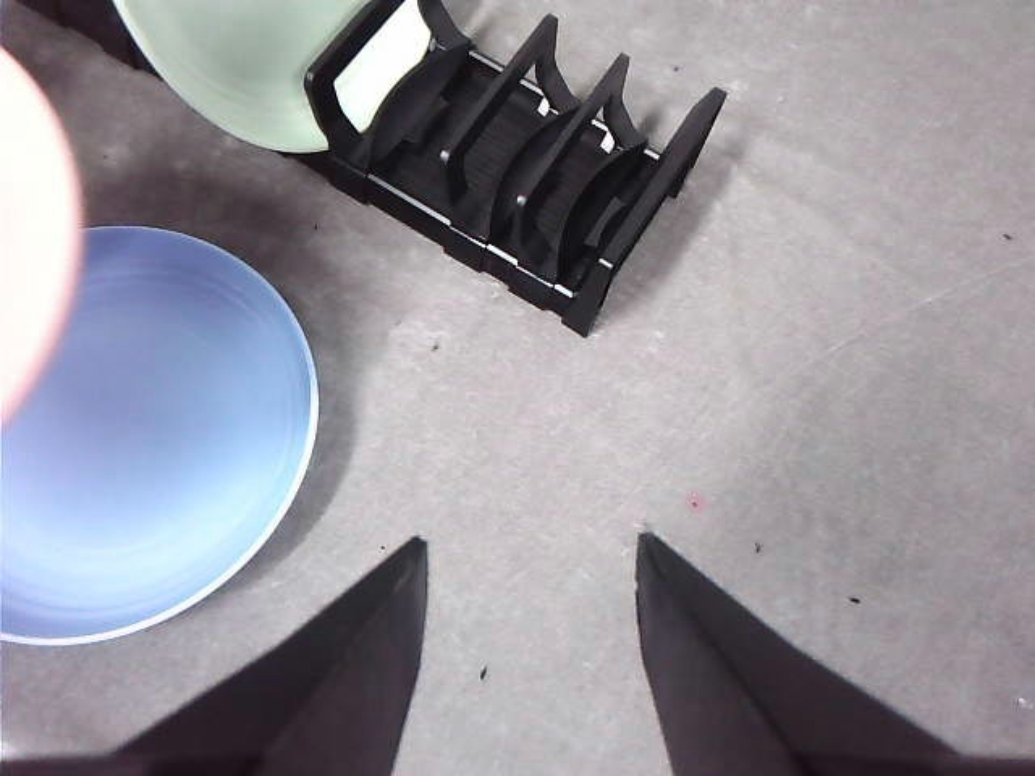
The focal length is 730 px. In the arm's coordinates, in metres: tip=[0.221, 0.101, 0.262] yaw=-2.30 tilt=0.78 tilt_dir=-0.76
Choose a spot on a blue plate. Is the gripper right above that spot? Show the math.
Blue plate: pixel (138, 438)
Where the gripper would land: (513, 649)
Error right in the picture ≈ -0.186 m
Error up in the picture ≈ 0.095 m
Picture right, in the arm's axes = (cos(yaw), sin(yaw)) = (cos(-2.30), sin(-2.30)) = (-0.666, -0.746)
Picture up, in the arm's axes = (-sin(yaw), cos(yaw)) = (0.746, -0.666)
Move = error right × picture right + error up × picture up = -0.186 × (-0.666, -0.746) + 0.095 × (0.746, -0.666) = (0.195, 0.075) m
New position = tip + move = (0.221, 0.101) + (0.195, 0.075) = (0.416, 0.176) m
Length of the move = √(0.195² + 0.075²) = 0.209 m
Lined up (within 0.02 m)? 0.209 ≥ 0.02, so no
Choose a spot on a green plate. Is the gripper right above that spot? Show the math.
Green plate: pixel (245, 67)
Where the gripper would land: (513, 649)
Error right in the picture ≈ -0.137 m
Error up in the picture ≈ 0.263 m
Picture right, in the arm's axes = (cos(yaw), sin(yaw)) = (cos(-2.30), sin(-2.30)) = (-0.666, -0.746)
Picture up, in the arm's axes = (-sin(yaw), cos(yaw)) = (0.746, -0.666)
Move = error right × picture right + error up × picture up = -0.137 × (-0.666, -0.746) + 0.263 × (0.746, -0.666) = (0.287, -0.073) m
New position = tip + move = (0.221, 0.101) + (0.287, -0.073) = (0.508, 0.028) m
Length of the move = √(0.287² + (-0.073)²) = 0.296 m
Lined up (within 0.02 m)? 0.296 ≥ 0.02, so no
